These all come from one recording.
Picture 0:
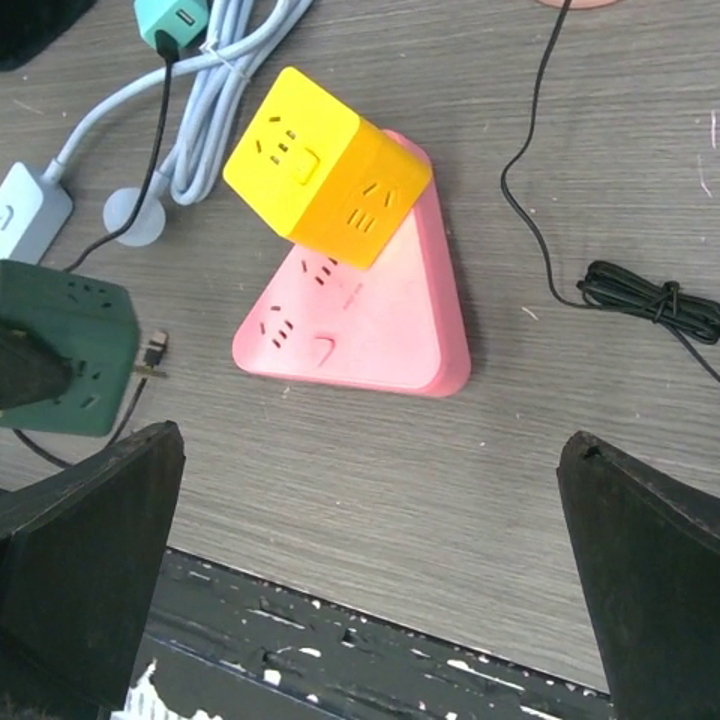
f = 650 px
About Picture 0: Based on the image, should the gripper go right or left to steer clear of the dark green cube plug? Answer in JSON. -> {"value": "right"}
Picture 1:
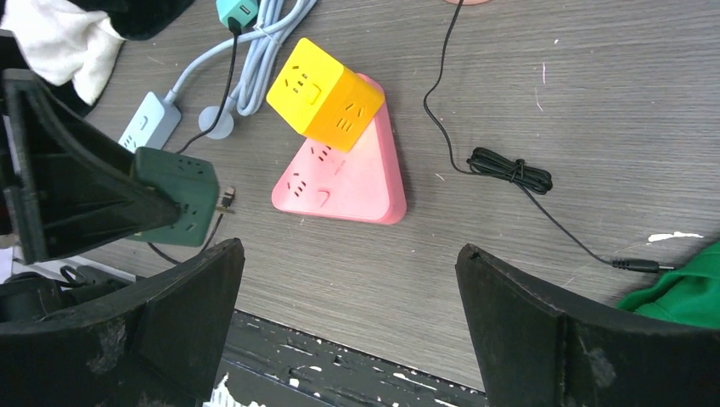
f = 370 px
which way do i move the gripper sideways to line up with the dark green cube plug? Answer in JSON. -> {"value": "left"}
